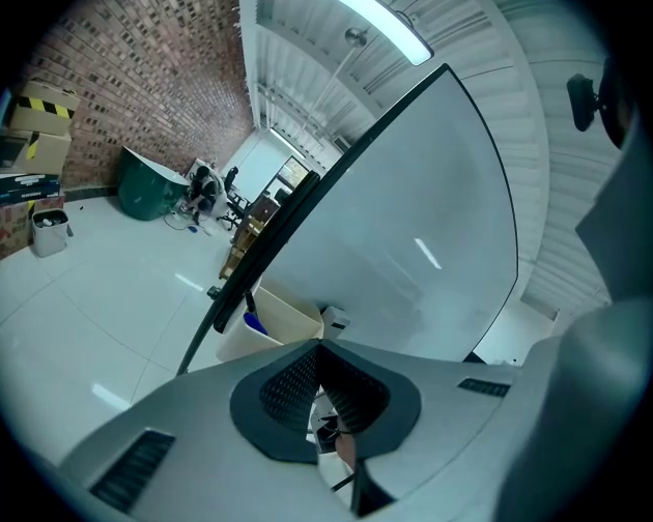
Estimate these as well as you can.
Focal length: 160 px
Give me the depth of the spot at (313,281). Use m. Reply in plain English.
The range from the camera to the spot at (313,281) is 0.29 m.

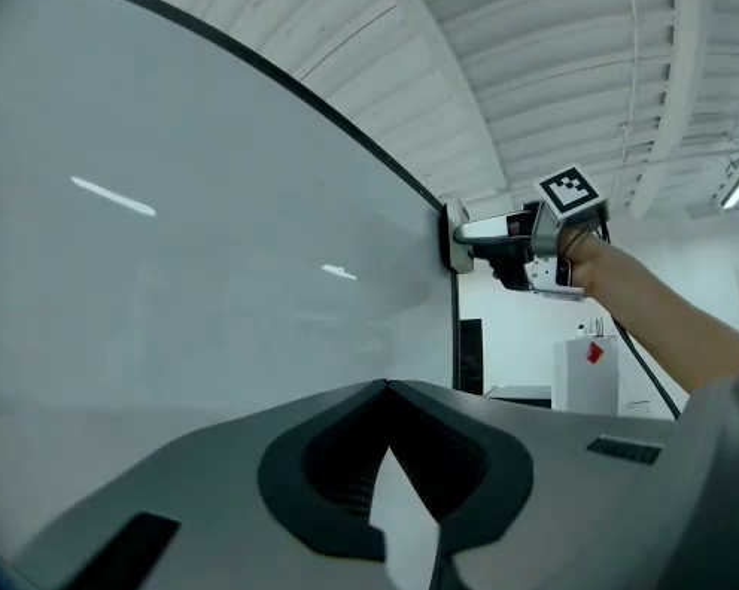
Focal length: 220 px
Give me the depth of the spot at (319,64). Use m. Reply in plain English.
The range from the camera to the spot at (319,64) is 0.93 m.

